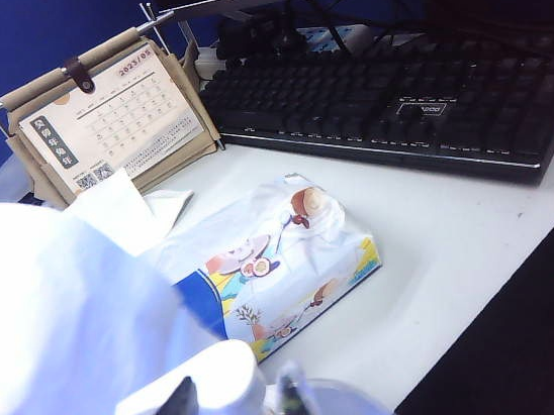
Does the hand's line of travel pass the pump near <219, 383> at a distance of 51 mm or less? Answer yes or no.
yes
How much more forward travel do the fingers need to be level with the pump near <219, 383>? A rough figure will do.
2 cm
